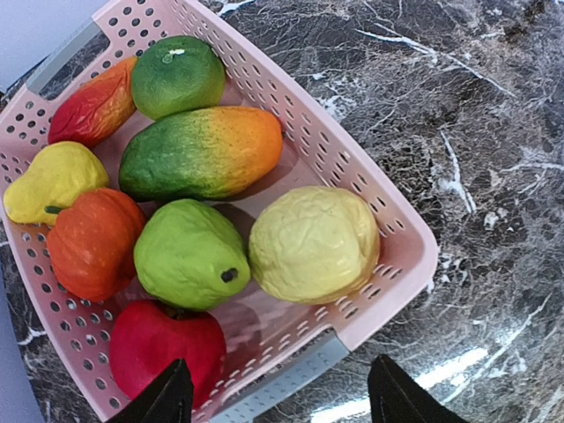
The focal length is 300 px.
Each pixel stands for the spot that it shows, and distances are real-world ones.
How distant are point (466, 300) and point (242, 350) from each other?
17.6 centimetres

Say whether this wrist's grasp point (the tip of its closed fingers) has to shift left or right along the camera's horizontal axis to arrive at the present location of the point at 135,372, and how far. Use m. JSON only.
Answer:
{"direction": "left", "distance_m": 0.079}

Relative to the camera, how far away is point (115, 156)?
0.794ft

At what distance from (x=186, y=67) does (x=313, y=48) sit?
11.8cm

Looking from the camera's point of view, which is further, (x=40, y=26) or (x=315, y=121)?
(x=40, y=26)

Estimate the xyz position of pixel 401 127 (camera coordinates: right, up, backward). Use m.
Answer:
(0.102, 0.069, -0.222)

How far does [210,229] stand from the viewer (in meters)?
0.15

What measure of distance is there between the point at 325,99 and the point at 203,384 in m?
0.22

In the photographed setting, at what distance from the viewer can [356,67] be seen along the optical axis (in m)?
0.23

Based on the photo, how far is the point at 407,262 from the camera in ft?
0.46

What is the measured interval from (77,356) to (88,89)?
20.3 centimetres

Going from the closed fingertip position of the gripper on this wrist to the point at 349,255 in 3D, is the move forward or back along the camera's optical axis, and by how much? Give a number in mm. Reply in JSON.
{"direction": "forward", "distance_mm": 48}

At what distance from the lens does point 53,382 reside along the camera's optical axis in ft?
0.73

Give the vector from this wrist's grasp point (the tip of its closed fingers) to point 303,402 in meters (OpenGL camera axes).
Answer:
(0.020, -0.090, -0.106)

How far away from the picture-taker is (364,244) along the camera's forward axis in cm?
15.5

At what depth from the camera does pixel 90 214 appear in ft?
0.52

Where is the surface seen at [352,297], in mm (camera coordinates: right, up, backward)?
(43, -47, -160)

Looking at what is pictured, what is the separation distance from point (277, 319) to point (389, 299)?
0.338 ft

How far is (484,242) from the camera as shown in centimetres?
20.0

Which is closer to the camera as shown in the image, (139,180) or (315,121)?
(315,121)

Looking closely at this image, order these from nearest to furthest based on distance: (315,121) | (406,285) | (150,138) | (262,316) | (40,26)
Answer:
(406,285)
(315,121)
(150,138)
(262,316)
(40,26)

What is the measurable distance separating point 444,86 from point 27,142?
1.265 ft

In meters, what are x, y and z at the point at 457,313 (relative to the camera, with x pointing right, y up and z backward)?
(0.141, -0.077, -0.195)

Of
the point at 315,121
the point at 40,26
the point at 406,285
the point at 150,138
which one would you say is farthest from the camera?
the point at 40,26

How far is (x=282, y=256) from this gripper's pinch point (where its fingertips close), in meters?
0.06

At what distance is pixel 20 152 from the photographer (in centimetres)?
21.1

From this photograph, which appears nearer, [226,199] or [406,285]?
[406,285]
